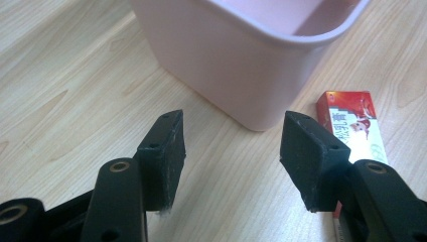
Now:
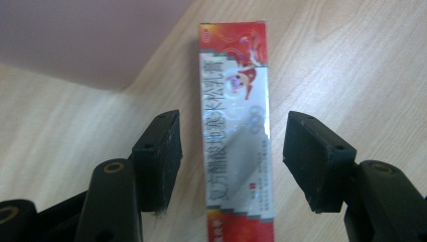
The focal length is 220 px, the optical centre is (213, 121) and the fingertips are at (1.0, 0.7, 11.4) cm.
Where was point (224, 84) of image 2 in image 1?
[348, 128]
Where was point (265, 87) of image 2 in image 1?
[378, 132]
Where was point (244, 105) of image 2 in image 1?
[365, 143]
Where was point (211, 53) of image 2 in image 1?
[337, 109]
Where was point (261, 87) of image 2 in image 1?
[375, 132]
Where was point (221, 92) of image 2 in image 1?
[347, 133]
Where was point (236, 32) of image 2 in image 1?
[351, 97]
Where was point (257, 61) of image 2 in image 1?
[369, 115]
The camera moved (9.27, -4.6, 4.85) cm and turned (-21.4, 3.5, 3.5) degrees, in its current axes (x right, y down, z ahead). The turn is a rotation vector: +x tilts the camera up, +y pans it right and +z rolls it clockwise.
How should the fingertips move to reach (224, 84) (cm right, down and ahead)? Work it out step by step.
In image 1: (348, 128)
Lens distortion: small
Without the rotation = (348, 128) rotated by (21.4, -3.5, -3.5) degrees = (336, 36)
Shift in x = 336 - 224 = 112 px
Pixels from centre = 336 - 213 = 123 px
Depth = (focal length · move right - pixels from centre · move ahead) / shift = (220 · 9.27 - 123 · 4.85) / 112 = (2039.4 - 596.55) / 112 = 1442.85 / 112 = 12.9 cm
Right of the camera = (x - centre x) · depth / focal length = (224 - 213) · 12.9 / 220 = 0.6 cm
Down from the camera = (y - centre y) · depth / focal length = (84 - 121) · 12.9 / 220 = -2.2 cm
From the fingertips = (right, down, depth) - fingertips = (0.6, -2.2, 12.9) - (1.0, 0.7, 11.4) = (-0.4, -2.9, 1.5) cm
Would the fingertips close on that exact spot? no
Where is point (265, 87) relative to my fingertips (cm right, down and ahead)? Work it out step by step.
In image 1: (378, 132)
Lens distortion: small
Without the rotation = (378, 132) rotated by (21.4, -3.5, -3.5) degrees = (365, 38)
Shift in x = 365 - 265 = 100 px
Pixels from centre = 365 - 213 = 152 px
Depth = (focal length · move right - pixels from centre · move ahead) / shift = (220 · 9.27 - 152 · 4.85) / 100 = (2039.4 - 737.2) / 100 = 1302.2 / 100 = 13.0 cm
Right of the camera = (x - centre x) · depth / focal length = (265 - 213) · 13.0 / 220 = 3.1 cm
Down from the camera = (y - centre y) · depth / focal length = (87 - 121) · 13.0 / 220 = -2.0 cm
From the fingertips = (right, down, depth) - fingertips = (3.1, -2.0, 13.0) - (1.0, 0.7, 11.4) = (2.1, -2.7, 1.6) cm
Would the fingertips close on that exact spot? no
